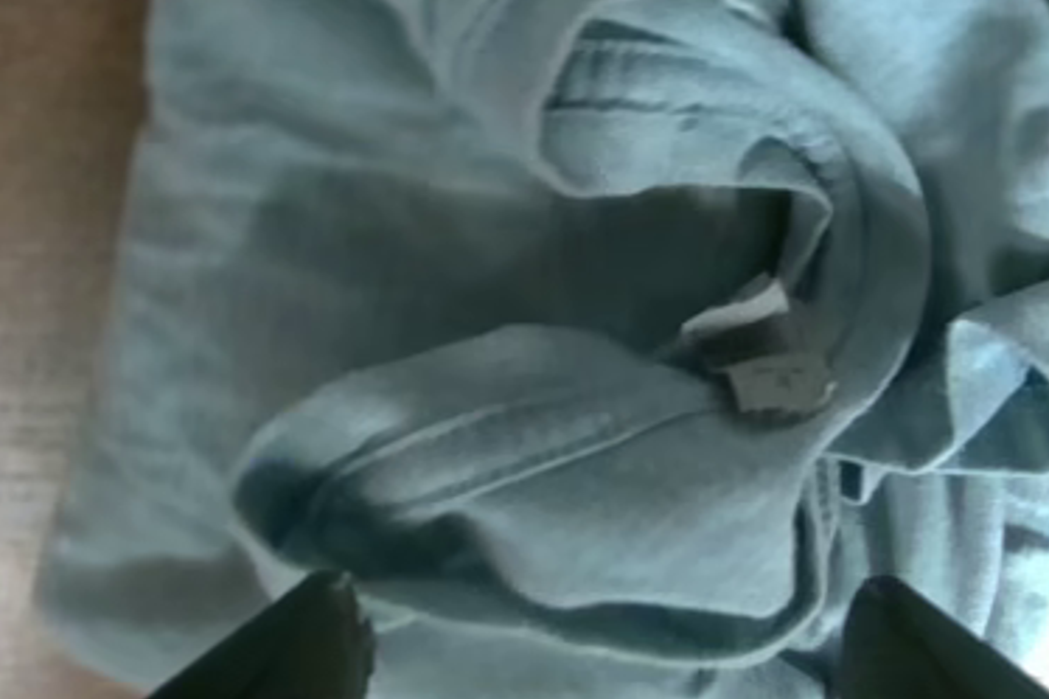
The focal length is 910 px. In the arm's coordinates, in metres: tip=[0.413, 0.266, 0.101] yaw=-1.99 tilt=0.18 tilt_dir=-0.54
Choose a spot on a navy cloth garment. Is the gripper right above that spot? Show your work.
Navy cloth garment: pixel (618, 49)
Going straight down, the gripper lands at: (593, 411)
Error right in the picture ≈ 0.003 m
Error up in the picture ≈ 0.058 m
Picture right, in the arm's axes = (cos(yaw), sin(yaw)) = (cos(-1.99), sin(-1.99)) = (-0.407, -0.913)
Picture up, in the arm's axes = (-sin(yaw), cos(yaw)) = (0.913, -0.407)
Move = error right × picture right + error up × picture up = 0.003 × (-0.407, -0.913) + 0.058 × (0.913, -0.407) = (0.052, -0.026) m
New position = tip + move = (0.413, 0.266) + (0.052, -0.026) = (0.465, 0.240) m
Length of the move = √(0.052² + (-0.026)²) = 0.058 m
Lined up (within 0.02 m)? 0.058 ≥ 0.02, so no
